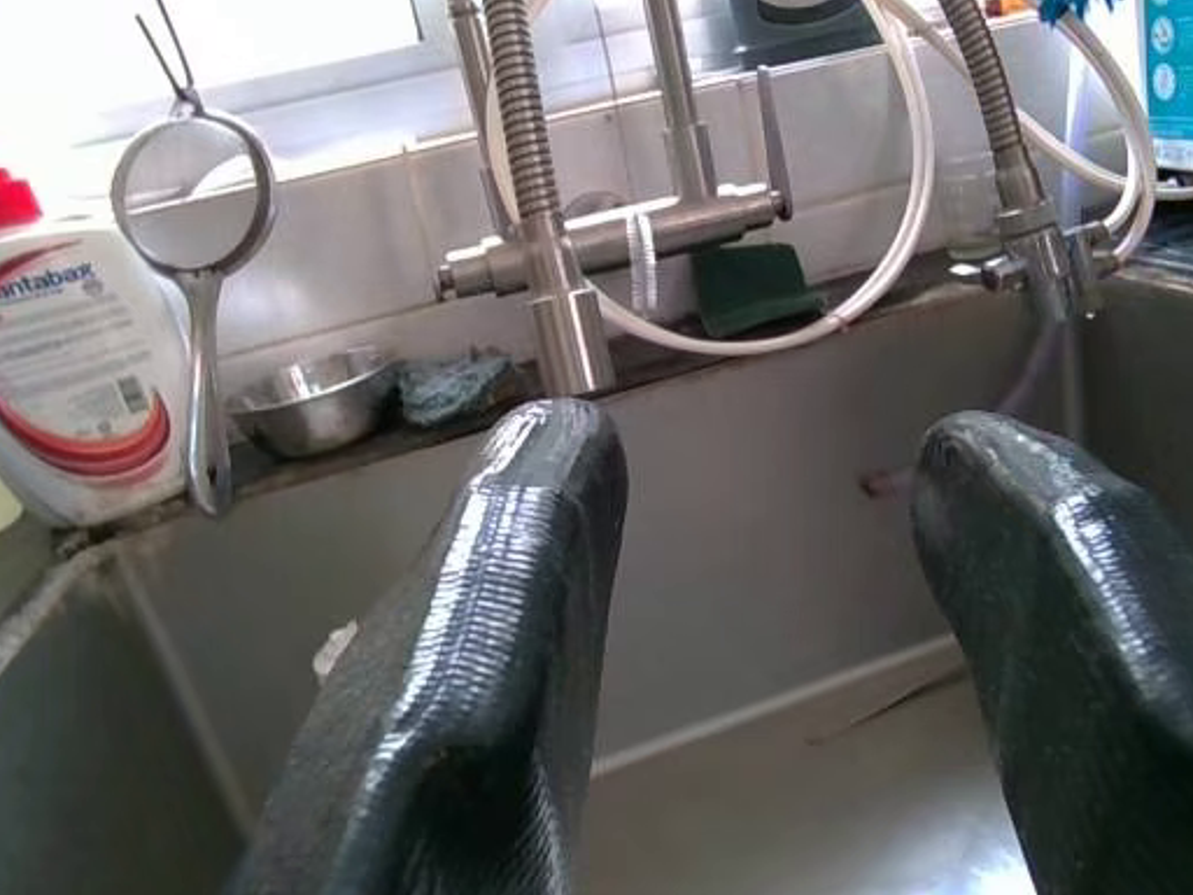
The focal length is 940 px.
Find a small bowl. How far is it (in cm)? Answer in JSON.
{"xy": [311, 409], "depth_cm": 45.8}
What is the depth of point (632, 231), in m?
0.449
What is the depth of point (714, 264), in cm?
53.4
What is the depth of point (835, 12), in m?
0.566
